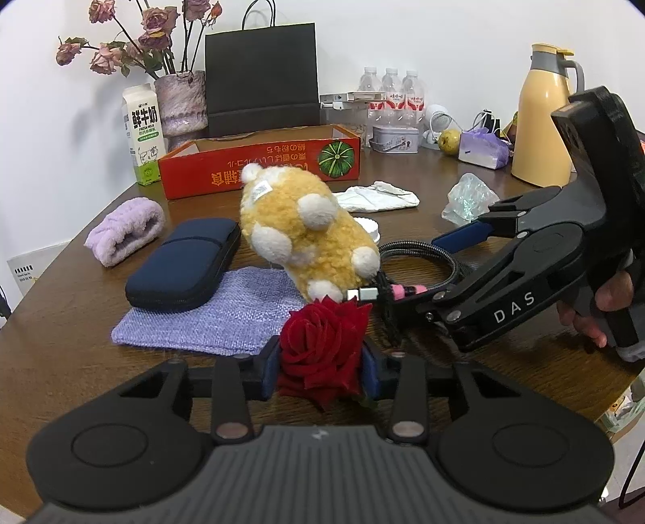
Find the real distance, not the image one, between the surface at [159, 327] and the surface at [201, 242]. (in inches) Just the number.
3.3

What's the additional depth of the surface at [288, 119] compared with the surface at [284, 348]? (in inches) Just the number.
19.1

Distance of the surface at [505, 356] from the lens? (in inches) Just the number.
6.3

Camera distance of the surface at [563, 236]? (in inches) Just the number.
4.4

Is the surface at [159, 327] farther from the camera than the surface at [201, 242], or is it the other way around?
surface at [201, 242]

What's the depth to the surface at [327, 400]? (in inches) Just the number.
4.9

